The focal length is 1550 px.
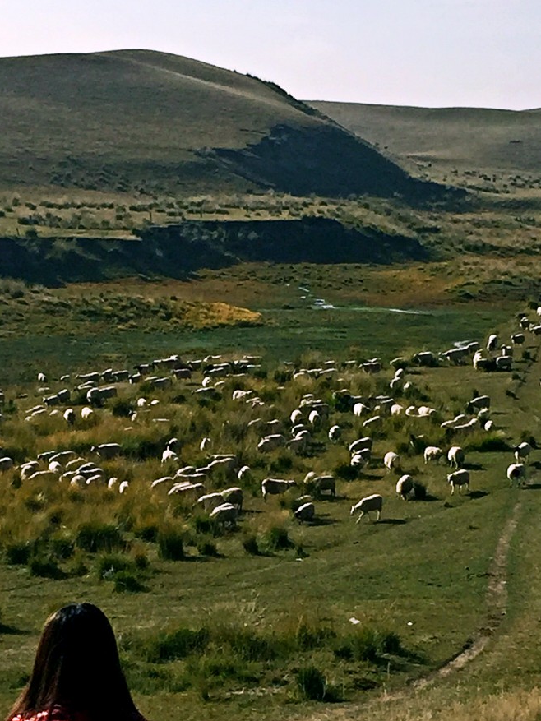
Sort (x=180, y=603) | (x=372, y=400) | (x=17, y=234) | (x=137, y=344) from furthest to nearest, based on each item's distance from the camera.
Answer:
(x=17, y=234), (x=137, y=344), (x=372, y=400), (x=180, y=603)

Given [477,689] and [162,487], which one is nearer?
[477,689]

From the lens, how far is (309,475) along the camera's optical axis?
102 feet

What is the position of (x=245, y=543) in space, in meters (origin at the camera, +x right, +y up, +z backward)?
(-0.42, -3.09, -25.98)

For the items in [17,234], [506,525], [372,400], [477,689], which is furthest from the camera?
[17,234]

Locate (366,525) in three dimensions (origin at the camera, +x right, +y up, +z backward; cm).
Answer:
(169, -292, -2725)

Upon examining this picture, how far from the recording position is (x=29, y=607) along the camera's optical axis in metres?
21.9

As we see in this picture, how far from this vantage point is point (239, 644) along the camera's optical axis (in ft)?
60.7

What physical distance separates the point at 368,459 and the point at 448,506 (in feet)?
14.9

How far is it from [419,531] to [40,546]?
6.44 m

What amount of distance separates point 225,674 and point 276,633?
1.26m

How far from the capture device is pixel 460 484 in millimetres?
29934

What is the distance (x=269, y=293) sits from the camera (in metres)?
76.6

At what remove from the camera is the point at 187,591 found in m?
23.0

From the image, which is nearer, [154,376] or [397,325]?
[154,376]

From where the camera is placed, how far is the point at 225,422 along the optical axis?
122 feet

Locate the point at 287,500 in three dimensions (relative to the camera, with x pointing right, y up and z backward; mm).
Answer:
(317, -2632, -29100)

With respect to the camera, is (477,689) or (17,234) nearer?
(477,689)

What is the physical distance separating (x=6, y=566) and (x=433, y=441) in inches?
478

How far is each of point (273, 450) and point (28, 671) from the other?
16.5 metres

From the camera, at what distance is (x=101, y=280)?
247ft

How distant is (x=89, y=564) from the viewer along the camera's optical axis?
80.4 feet

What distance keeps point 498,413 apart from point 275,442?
6.23 m
